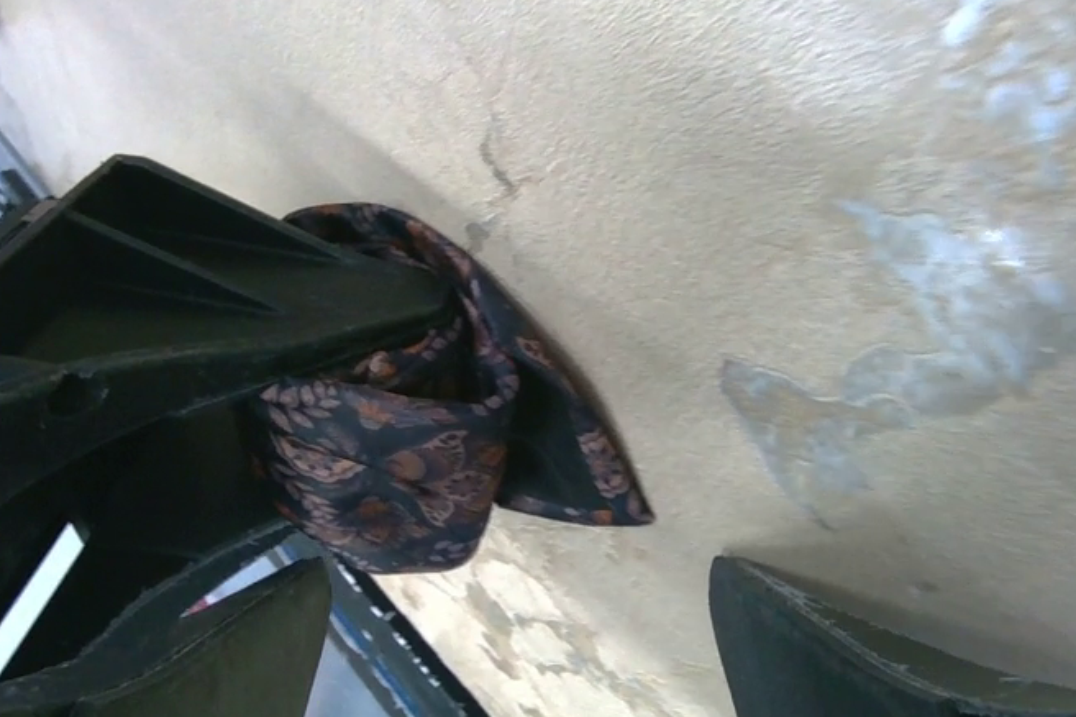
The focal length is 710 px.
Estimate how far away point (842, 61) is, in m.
0.088
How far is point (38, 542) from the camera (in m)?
0.158
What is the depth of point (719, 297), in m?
0.119
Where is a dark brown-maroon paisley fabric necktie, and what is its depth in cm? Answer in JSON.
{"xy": [433, 433], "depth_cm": 14.7}
